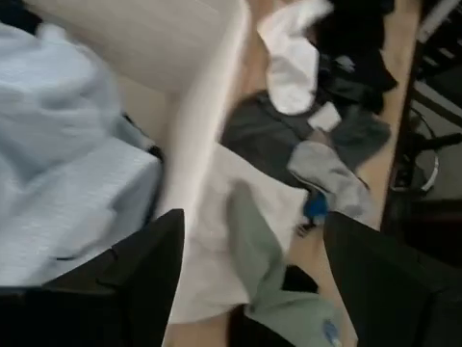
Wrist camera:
1. The light blue cloth @ [28, 167] sits on which side of the fingers, left or right?
left
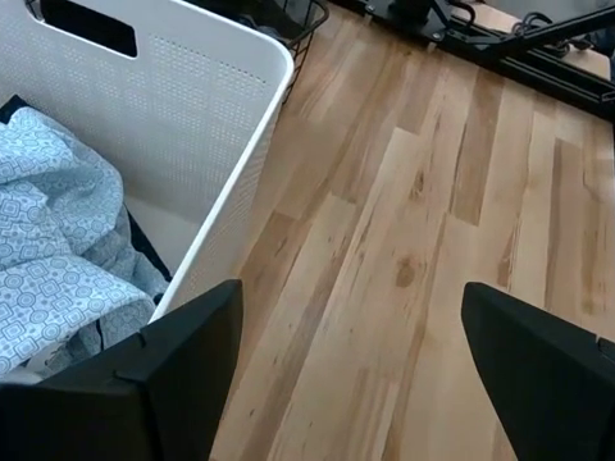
2. The white plastic tub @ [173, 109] sits on which side of the fingers, left or right?
left
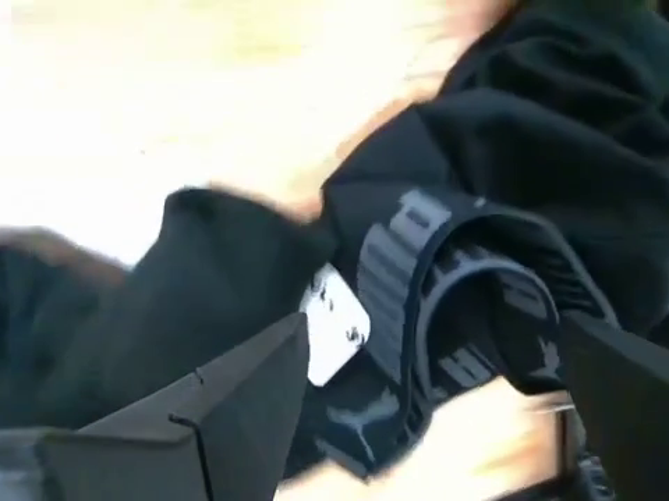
3. The black cloth @ [540, 150] sits on which side of the fingers, left or right?
right
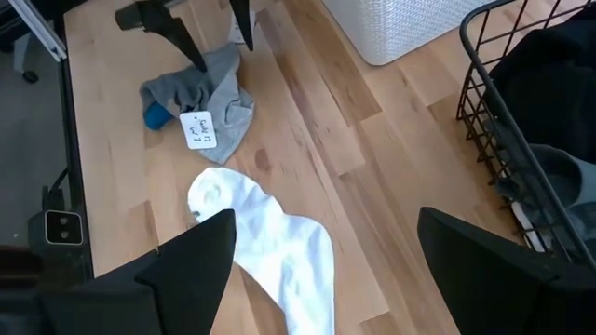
4. The grey cloth @ [199, 91] sits on which side of the fingers, left or right?
left
